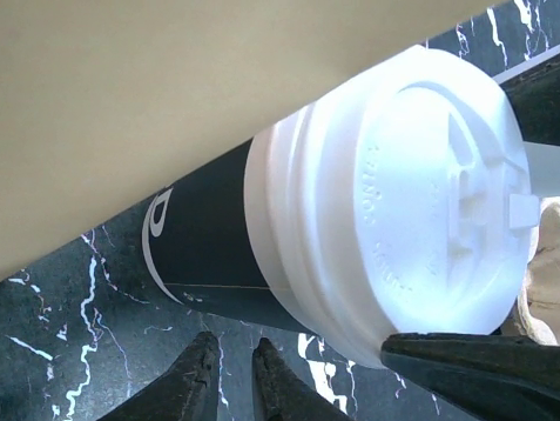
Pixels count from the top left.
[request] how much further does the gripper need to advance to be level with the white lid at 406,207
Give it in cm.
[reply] 1.2 cm.
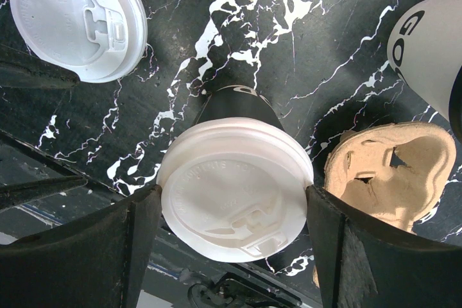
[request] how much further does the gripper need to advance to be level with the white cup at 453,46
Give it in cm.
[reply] 4.9 cm.
